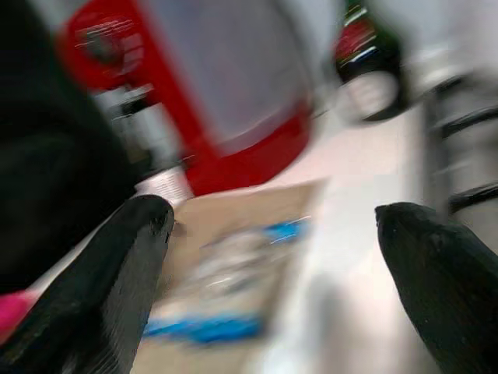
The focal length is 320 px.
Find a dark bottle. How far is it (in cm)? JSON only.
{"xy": [367, 58], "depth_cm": 36.2}
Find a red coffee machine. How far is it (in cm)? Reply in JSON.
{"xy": [216, 89], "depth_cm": 34.5}
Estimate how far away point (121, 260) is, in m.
0.065
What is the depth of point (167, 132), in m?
0.403
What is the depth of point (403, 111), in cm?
39.2
